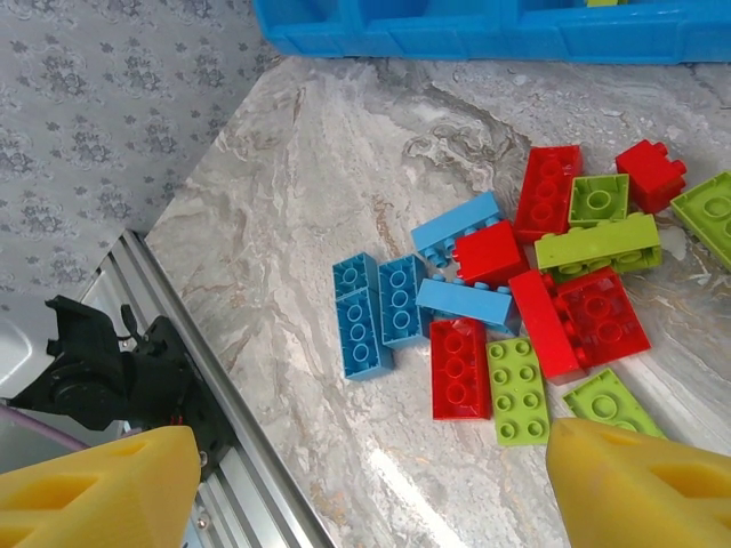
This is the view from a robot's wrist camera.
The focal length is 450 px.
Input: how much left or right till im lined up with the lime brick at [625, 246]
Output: right: 14.3cm
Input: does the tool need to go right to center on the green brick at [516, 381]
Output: yes
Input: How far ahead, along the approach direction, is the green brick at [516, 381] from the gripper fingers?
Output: 14.9cm
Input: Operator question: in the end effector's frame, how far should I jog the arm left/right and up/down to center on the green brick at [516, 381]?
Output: right: 9.1cm; down: 10.4cm
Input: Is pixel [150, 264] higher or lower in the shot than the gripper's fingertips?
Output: higher
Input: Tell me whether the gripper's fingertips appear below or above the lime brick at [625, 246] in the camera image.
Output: below
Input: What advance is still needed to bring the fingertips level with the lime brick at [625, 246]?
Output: 16.0cm
